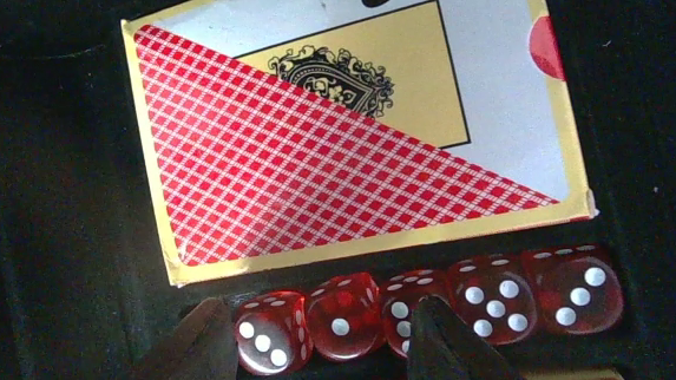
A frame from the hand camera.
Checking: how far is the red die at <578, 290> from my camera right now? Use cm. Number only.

9.0

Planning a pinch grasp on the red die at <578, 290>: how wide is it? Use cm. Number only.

1.5

